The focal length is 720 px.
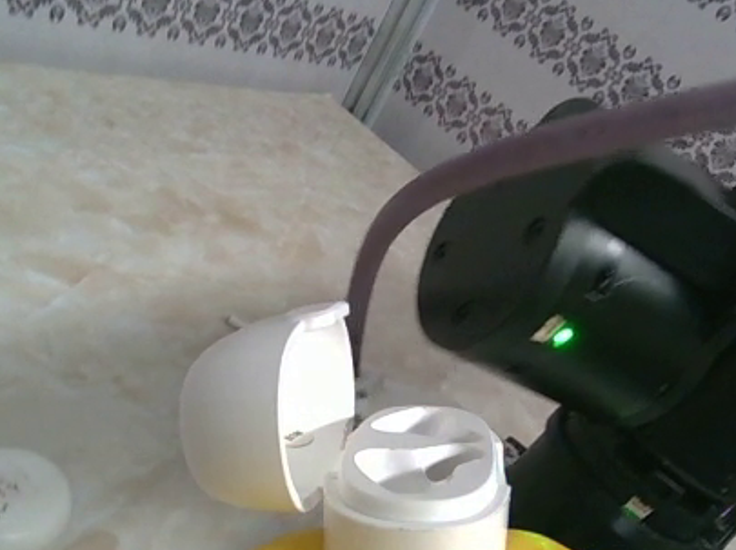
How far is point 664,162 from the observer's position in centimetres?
15.4

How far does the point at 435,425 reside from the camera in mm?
86

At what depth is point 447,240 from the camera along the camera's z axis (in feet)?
0.63

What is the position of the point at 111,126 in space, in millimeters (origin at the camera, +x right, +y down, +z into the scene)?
(-208, -121, 600)

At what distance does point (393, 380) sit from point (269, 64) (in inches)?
18.76

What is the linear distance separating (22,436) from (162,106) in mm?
415

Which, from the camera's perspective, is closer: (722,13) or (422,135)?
(722,13)

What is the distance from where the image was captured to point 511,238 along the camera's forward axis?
167 millimetres

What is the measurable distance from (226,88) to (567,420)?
2.100ft

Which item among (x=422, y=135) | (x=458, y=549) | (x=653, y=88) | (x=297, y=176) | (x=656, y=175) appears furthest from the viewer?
(x=422, y=135)

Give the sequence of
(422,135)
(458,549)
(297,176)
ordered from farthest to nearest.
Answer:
1. (422,135)
2. (297,176)
3. (458,549)

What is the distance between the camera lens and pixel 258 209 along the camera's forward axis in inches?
23.69

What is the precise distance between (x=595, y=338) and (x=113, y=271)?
1.174ft

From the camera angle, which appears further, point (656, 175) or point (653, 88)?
point (653, 88)

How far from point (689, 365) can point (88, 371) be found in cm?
30.7

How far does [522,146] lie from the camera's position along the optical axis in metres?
0.13

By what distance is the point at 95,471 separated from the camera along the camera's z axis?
332 mm

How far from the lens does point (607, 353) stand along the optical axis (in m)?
0.17

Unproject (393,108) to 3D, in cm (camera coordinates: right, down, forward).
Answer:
(3.5, -22.0, 96.0)

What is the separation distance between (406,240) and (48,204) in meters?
0.33

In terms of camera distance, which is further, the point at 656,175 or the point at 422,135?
the point at 422,135

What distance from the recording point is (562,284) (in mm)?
155

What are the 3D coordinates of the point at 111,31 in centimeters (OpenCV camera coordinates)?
(-23.0, -21.9, 66.8)
